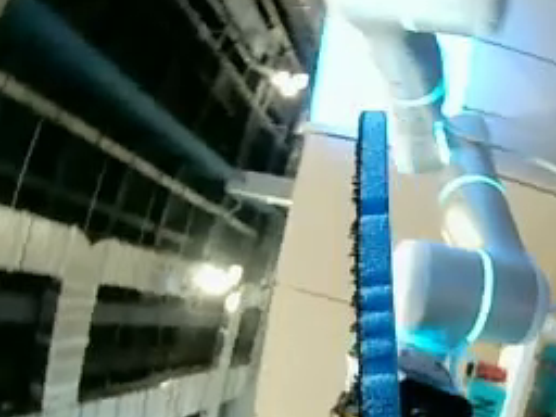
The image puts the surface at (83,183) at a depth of 17.3 ft.
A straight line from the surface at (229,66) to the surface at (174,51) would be 3.7 ft long.
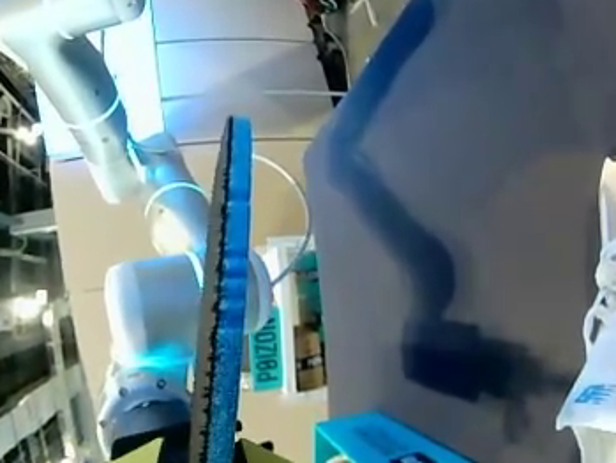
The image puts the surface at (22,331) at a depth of 16.8 ft.
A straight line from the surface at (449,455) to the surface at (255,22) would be 8.6 ft long.
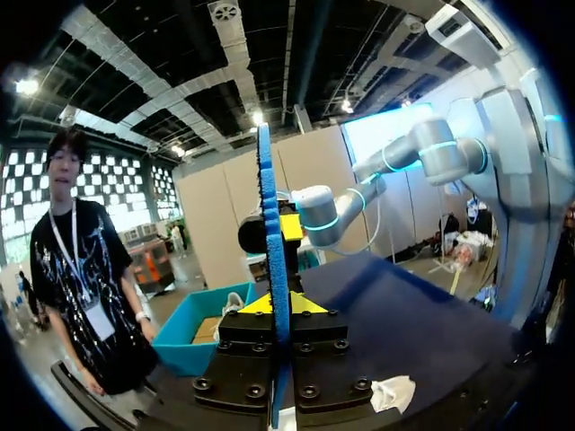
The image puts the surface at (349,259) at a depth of 3.3 ft.
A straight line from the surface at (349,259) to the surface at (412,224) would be 6.0 ft long.
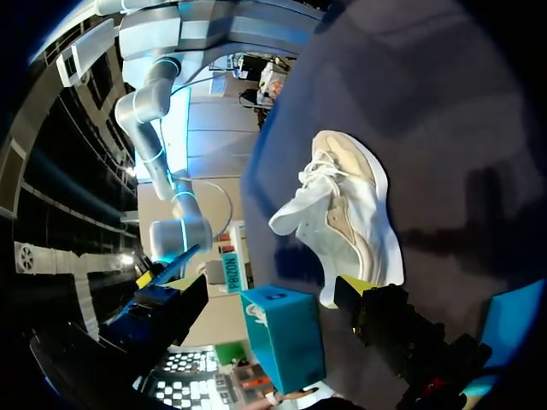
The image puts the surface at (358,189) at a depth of 0.7 ft.
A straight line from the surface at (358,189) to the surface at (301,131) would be 0.9 ft long.
